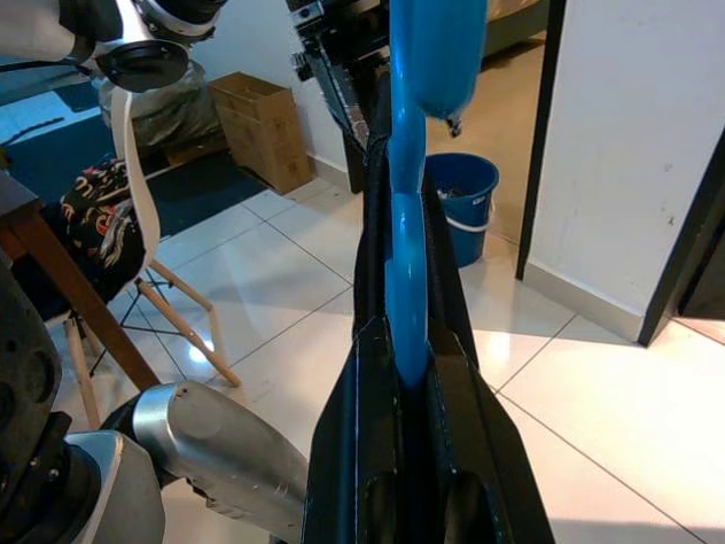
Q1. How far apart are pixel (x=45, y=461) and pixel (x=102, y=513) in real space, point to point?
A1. 5 cm

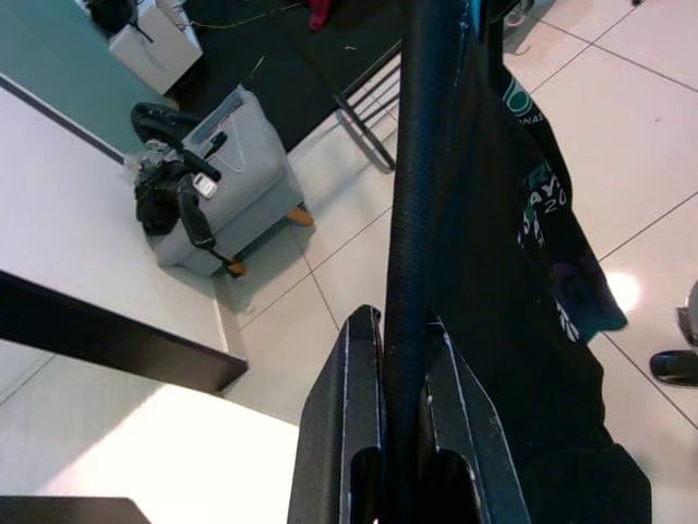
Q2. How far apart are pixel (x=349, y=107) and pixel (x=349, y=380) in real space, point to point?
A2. 152 cm

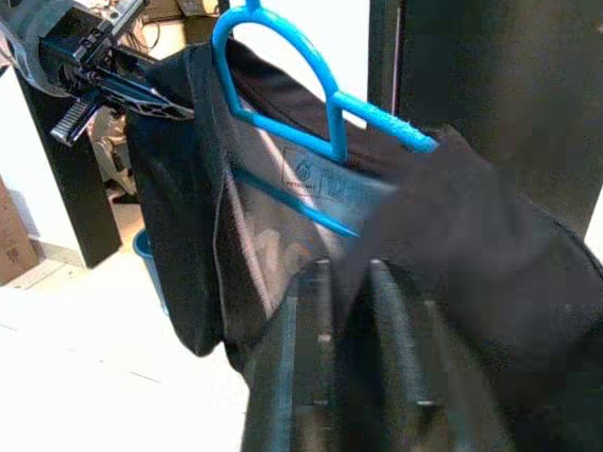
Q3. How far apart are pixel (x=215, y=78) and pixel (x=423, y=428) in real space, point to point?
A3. 18 cm

